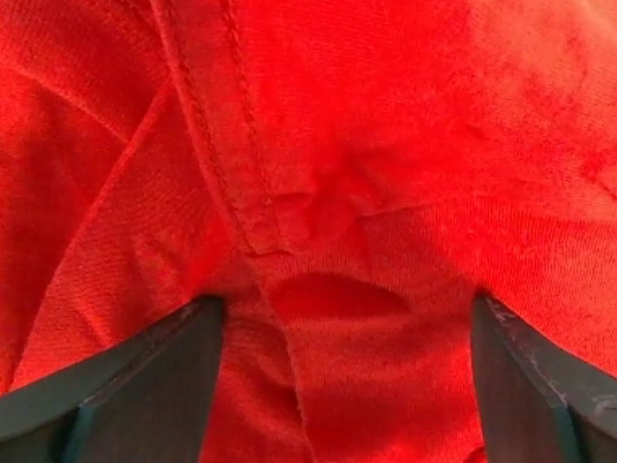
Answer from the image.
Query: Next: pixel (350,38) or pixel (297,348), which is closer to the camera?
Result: Pixel (350,38)
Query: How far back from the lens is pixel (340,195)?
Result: 5.1 inches
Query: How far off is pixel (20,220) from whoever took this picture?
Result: 5.3 inches
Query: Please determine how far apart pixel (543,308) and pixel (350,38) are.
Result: 3.1 inches
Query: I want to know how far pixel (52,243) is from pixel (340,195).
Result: 2.4 inches
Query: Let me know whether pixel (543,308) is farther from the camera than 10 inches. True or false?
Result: False
